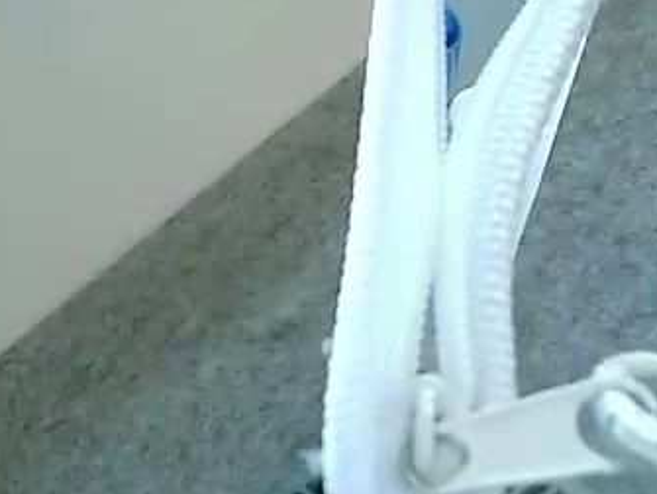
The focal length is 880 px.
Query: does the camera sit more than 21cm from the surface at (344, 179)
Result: yes
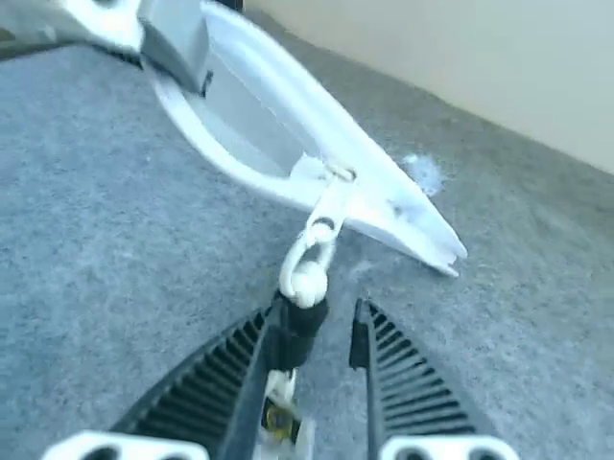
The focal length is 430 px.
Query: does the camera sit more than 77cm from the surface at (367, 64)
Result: no
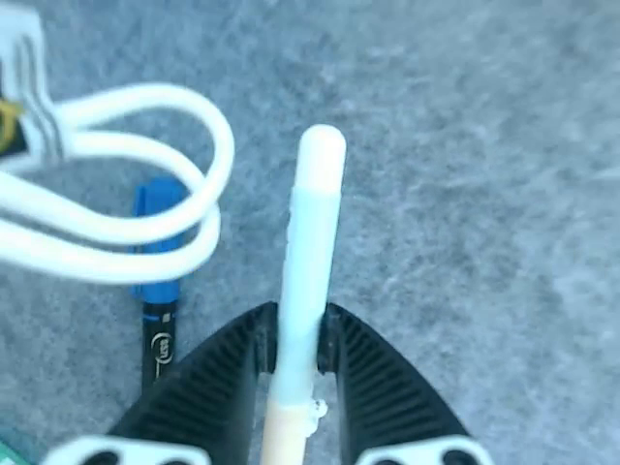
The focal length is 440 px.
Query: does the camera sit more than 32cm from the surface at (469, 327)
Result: no
